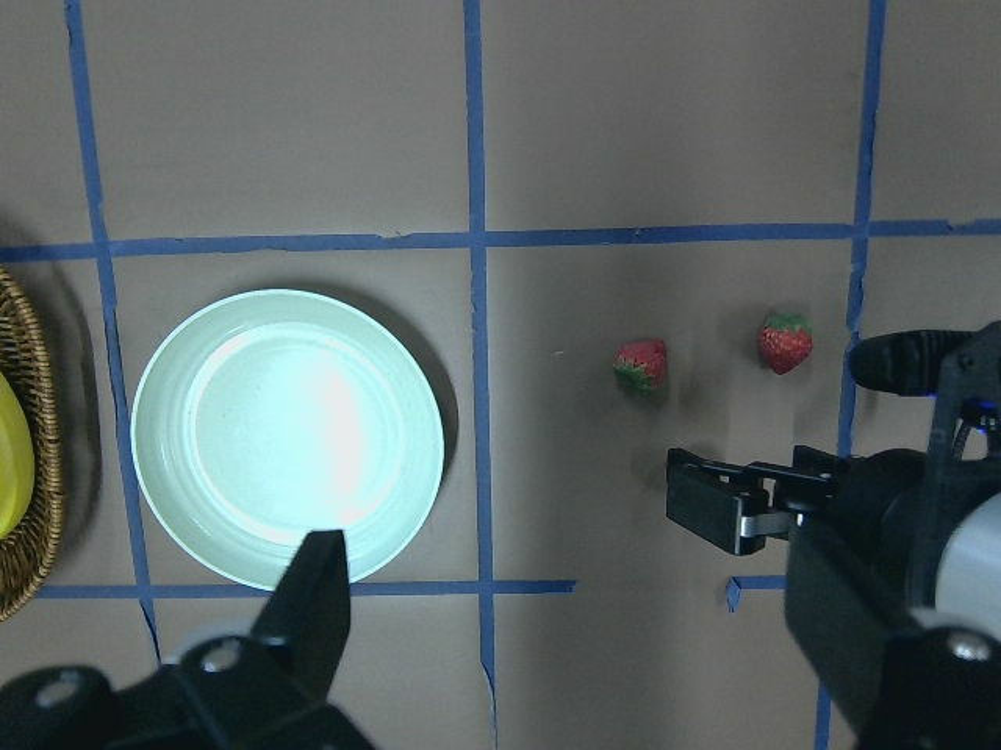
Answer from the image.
Which side of the image would the strawberry seen at (784, 336) move toward on its way to the plate seen at (287, 421), the left or the right?
Answer: Left
Is the width of the strawberry seen at (784, 336) greater than 1 cm?
Answer: Yes
